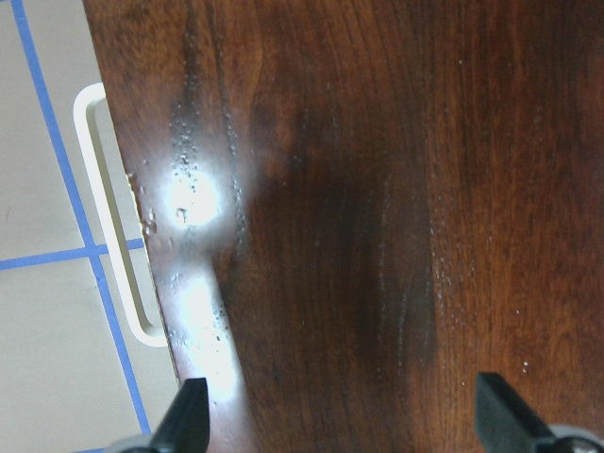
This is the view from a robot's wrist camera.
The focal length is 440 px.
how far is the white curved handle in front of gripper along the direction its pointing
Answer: Approximately 12.3 cm
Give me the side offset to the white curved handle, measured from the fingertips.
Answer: Left: 11.6 cm
